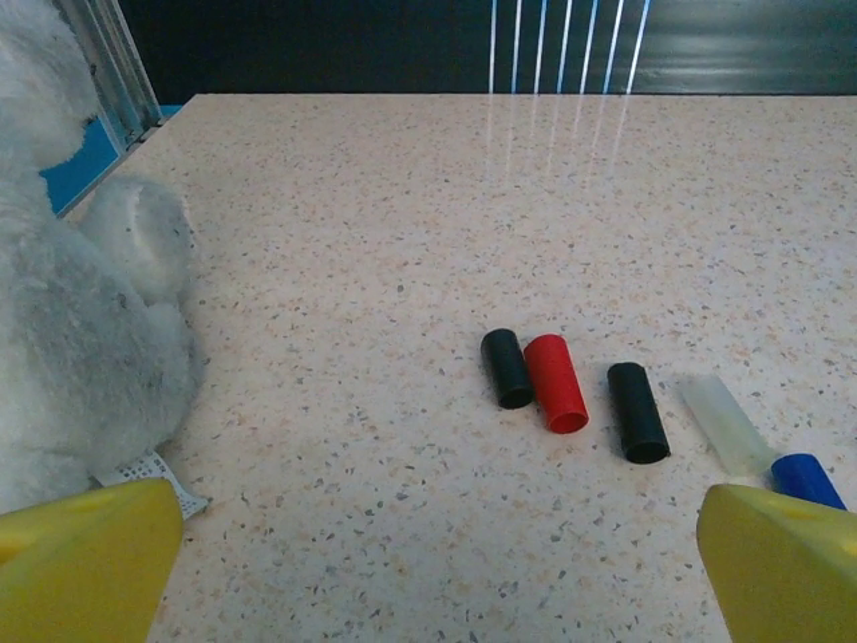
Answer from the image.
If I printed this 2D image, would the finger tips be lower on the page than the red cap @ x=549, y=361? Yes.
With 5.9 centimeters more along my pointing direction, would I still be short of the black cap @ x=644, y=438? yes
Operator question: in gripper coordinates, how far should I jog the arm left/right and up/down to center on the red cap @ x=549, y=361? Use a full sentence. The alignment correction needed for the red cap @ x=549, y=361 in the gripper's frame is 44 millimeters right and 34 millimeters down.
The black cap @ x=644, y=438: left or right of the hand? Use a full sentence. Measured against the claw, the black cap @ x=644, y=438 lies right.
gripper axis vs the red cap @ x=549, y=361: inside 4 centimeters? no
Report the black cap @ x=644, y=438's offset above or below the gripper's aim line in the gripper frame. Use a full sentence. In the gripper's own frame, the vertical correction needed to align with the black cap @ x=644, y=438 is 45 millimeters down.
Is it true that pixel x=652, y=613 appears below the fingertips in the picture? Yes.
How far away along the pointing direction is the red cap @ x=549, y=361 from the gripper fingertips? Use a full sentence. In the gripper's forward direction, the gap from the tips to the red cap @ x=549, y=361 measures 108 millimeters.
